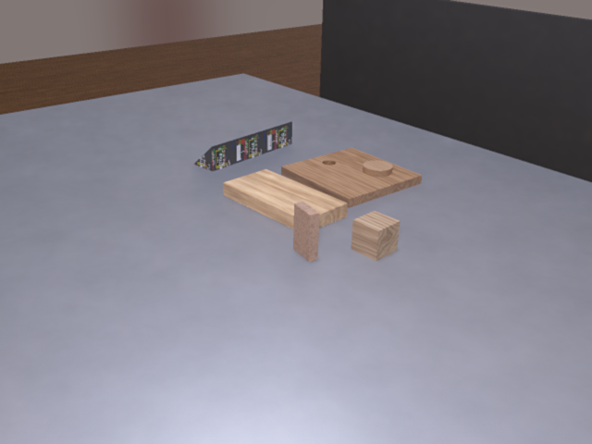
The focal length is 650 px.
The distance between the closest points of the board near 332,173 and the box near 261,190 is 0.8 inches.
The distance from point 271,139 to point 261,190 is 7.1 inches.
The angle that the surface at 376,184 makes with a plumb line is 88°.
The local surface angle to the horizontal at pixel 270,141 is 90°.
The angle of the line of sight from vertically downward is 64°.
